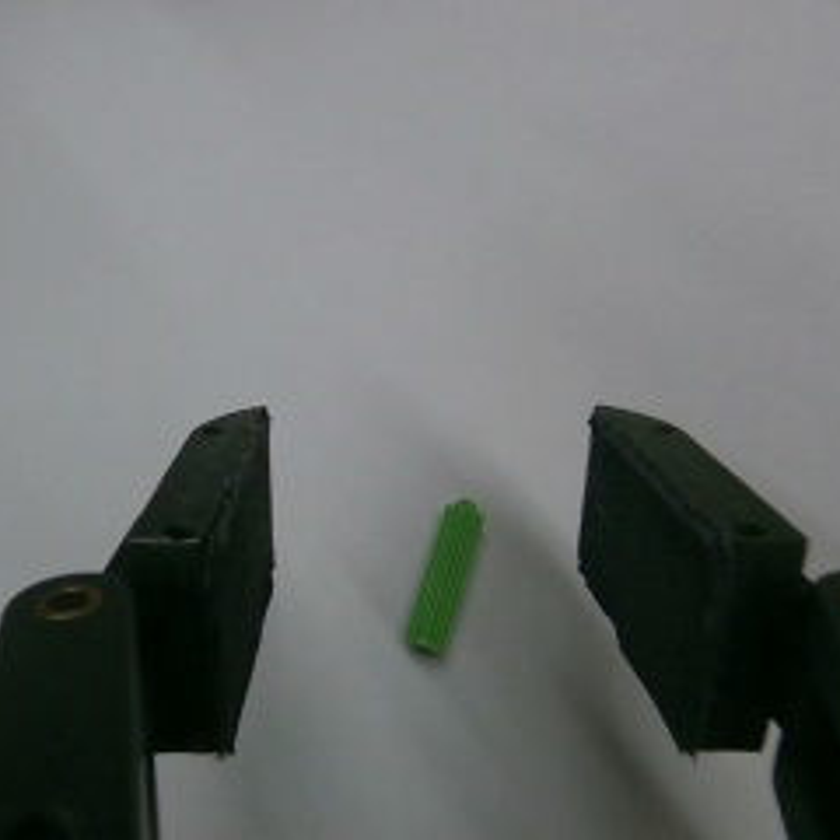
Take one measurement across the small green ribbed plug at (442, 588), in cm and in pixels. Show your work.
Physical span ≈ 2.6 cm
Endpoints: (421, 654), (471, 500)
Span in the image = √((471 − 421)² + (654 − 500)²) = 162 px
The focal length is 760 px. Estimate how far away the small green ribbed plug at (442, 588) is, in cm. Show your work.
Depth = focal length × physical span ÷ span in the image = 760 × 2.6 ÷ 162 = 12.2 cm
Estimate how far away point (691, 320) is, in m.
0.141
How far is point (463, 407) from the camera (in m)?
0.139
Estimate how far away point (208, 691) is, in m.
0.070
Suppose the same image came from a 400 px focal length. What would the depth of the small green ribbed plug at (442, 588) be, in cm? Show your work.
Depth = focal length × physical span ÷ span in the image = 400 × 2.6 ÷ 162 = 6.4 cm
